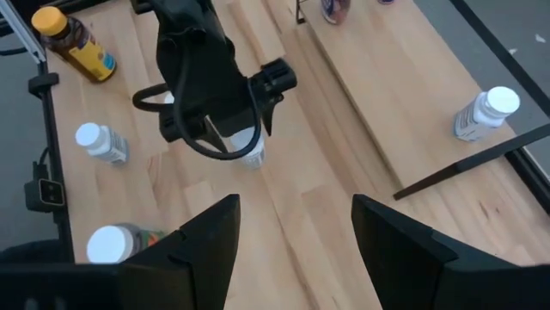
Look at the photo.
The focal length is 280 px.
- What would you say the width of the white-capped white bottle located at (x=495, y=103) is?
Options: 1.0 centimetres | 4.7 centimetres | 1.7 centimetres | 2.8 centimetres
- 4.7 centimetres
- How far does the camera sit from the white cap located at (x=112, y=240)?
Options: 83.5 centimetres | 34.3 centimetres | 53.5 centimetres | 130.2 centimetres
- 34.3 centimetres
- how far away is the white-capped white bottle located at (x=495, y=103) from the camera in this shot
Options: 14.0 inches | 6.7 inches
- 14.0 inches
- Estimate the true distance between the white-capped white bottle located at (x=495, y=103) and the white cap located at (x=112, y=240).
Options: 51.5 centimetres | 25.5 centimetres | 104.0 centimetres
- 51.5 centimetres
